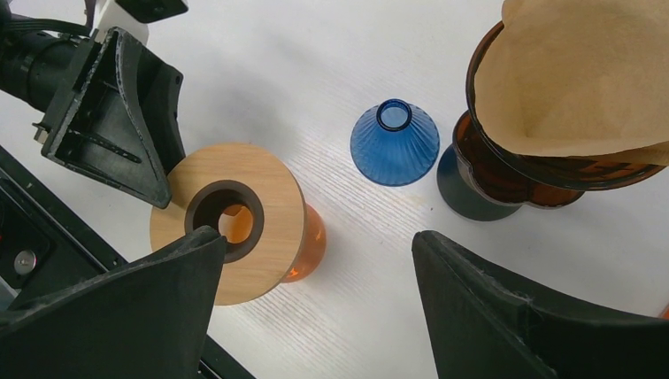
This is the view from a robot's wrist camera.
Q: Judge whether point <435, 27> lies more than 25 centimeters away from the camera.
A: Yes
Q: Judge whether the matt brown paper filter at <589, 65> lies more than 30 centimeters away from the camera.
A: No
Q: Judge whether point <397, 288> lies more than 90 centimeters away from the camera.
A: No
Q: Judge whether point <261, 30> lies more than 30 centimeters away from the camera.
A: Yes
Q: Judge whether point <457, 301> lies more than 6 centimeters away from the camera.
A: Yes
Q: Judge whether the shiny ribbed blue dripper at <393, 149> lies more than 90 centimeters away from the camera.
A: No
